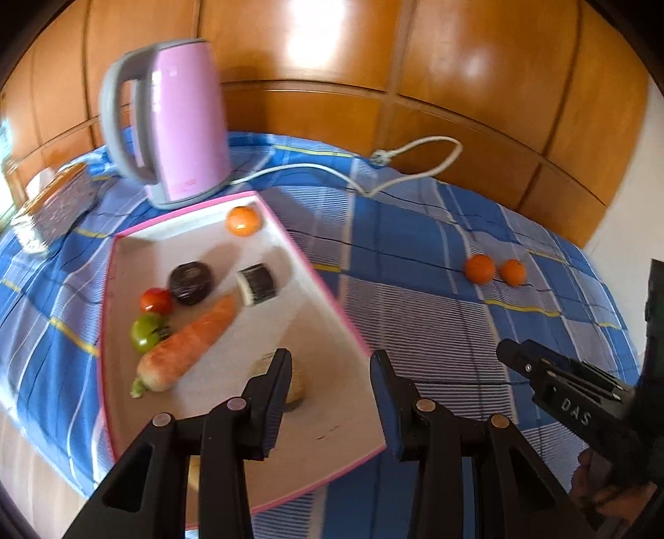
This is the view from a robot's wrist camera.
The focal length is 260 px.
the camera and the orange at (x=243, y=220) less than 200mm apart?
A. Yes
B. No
B. No

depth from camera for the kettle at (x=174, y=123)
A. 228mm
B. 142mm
A. 228mm

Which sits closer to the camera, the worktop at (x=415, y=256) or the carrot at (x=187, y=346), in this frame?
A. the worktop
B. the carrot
B. the carrot

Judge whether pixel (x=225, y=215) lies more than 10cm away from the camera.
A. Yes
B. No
A. Yes

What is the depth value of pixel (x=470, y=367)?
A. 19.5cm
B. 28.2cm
A. 19.5cm

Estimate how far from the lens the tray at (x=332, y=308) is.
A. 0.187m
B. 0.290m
A. 0.187m

